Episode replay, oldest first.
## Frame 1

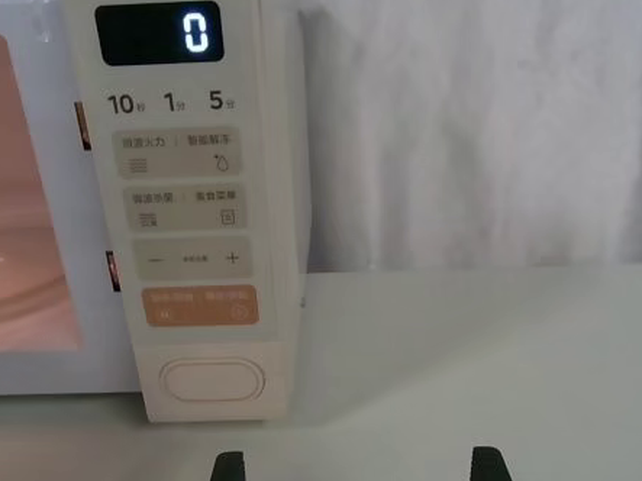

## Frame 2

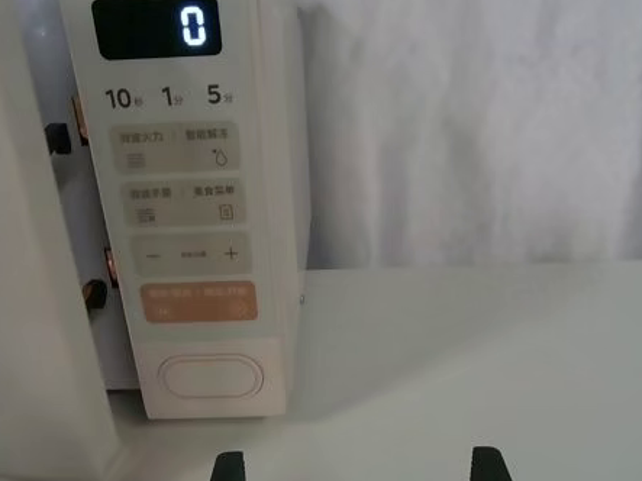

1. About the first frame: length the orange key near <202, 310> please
About 0.058 m.
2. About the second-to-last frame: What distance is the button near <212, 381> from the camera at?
About 0.310 m.
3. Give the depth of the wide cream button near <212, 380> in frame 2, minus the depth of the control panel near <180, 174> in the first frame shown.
0.048 m.
